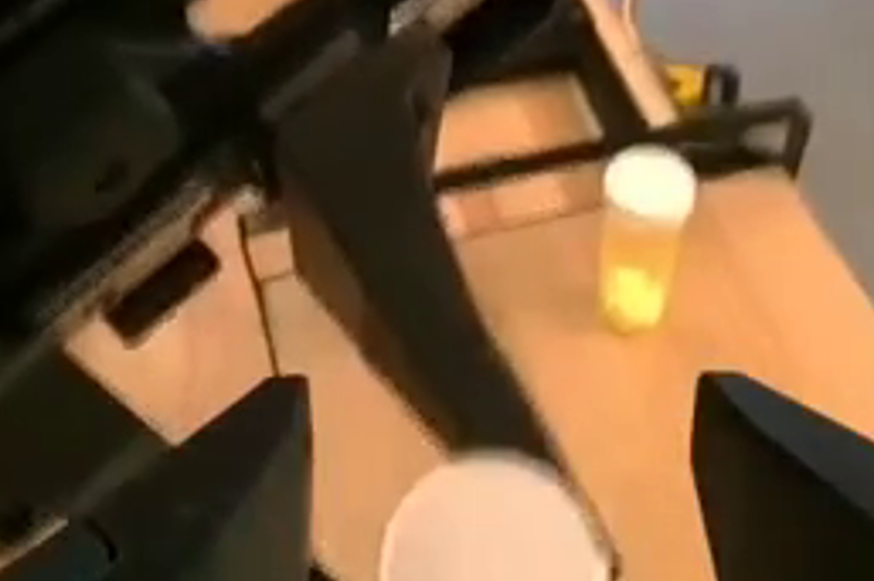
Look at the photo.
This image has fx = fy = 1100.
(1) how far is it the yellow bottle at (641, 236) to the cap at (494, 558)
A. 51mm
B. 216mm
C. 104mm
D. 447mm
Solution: B. 216mm
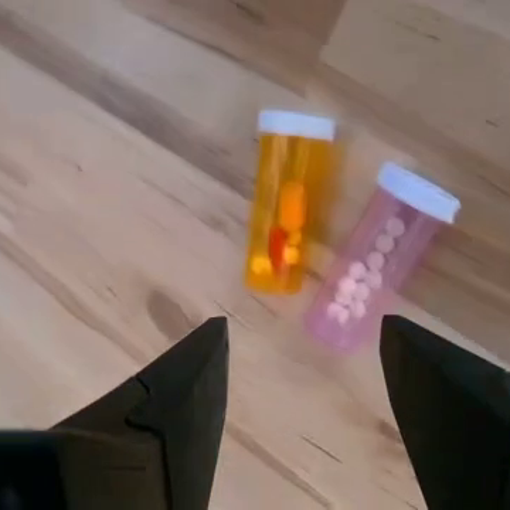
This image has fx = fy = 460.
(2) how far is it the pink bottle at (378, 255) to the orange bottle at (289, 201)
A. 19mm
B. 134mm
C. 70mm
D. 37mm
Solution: D. 37mm
